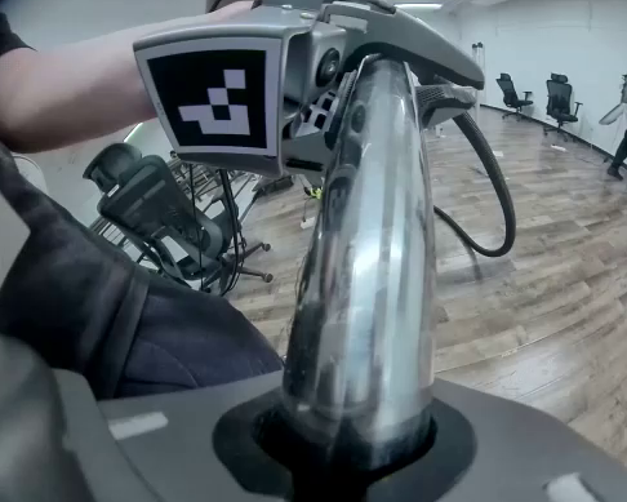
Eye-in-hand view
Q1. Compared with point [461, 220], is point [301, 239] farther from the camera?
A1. yes

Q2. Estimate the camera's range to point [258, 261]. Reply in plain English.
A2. Roughly 1857 millimetres.

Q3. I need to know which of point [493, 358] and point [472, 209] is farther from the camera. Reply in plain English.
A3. Point [472, 209] is more distant.

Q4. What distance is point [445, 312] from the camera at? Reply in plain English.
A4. The depth is 778 millimetres.

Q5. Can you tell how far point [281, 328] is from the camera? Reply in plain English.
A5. 1152 millimetres or so.

